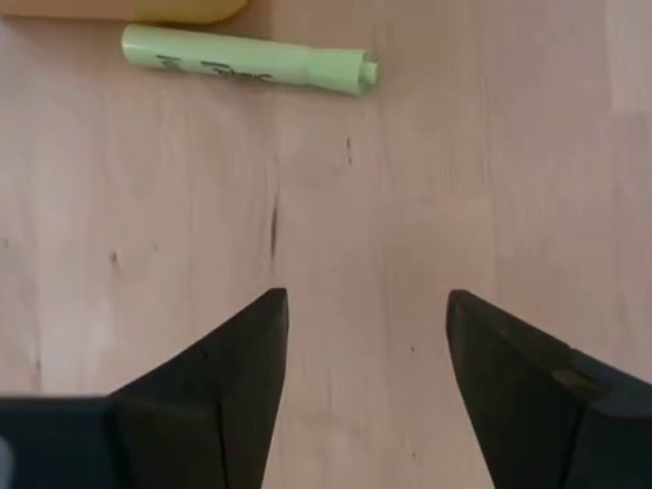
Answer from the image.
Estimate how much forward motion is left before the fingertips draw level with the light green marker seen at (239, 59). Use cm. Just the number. 11.7
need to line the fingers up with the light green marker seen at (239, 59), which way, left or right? left
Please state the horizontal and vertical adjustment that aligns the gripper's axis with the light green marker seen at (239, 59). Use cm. 5.1 left, 6.5 up
